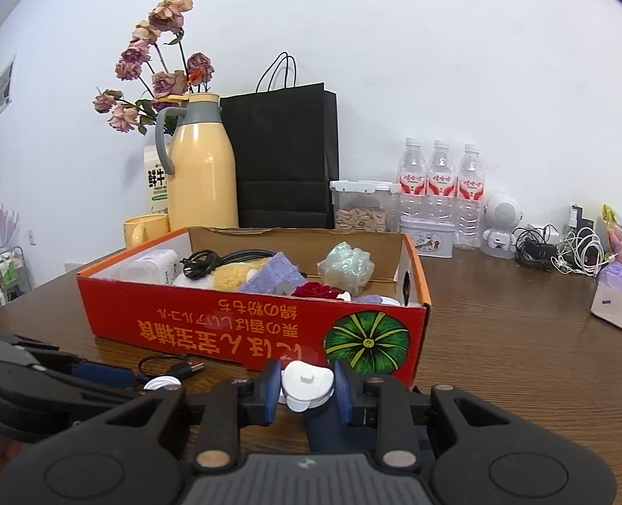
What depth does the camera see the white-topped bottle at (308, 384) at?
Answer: 5.0 in
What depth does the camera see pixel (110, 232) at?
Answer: 38.5 in
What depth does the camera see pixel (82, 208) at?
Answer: 39.4 in
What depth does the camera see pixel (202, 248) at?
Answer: 18.6 in
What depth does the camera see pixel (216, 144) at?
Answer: 21.5 in
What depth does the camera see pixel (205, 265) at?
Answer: 12.2 in
